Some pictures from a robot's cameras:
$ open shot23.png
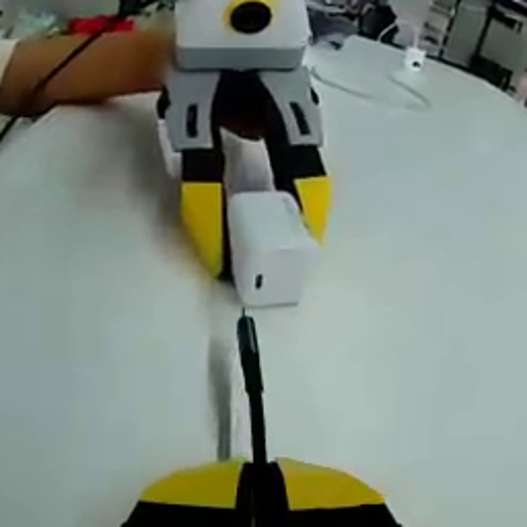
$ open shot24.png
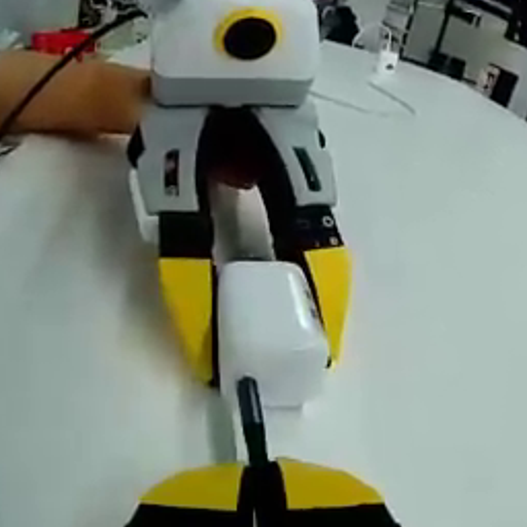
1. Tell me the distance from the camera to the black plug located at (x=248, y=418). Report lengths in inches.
5.4 in
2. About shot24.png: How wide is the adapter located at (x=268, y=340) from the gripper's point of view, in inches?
1.4 in
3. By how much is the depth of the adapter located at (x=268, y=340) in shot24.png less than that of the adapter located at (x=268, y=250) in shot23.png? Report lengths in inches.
1.5 in
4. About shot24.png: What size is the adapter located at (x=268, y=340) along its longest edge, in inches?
2.2 in
